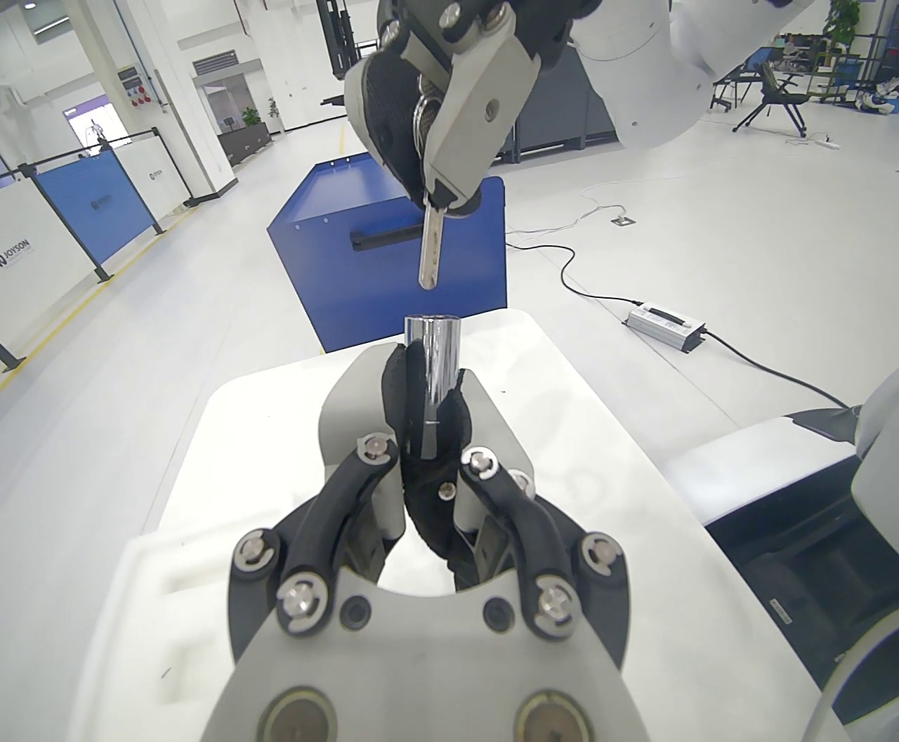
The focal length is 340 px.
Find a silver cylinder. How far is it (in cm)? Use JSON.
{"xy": [432, 336], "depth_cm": 11.6}
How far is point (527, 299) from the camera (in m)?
1.797
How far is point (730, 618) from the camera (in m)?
0.251
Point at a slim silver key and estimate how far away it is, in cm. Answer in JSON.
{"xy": [429, 263], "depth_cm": 11.6}
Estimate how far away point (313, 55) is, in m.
5.177
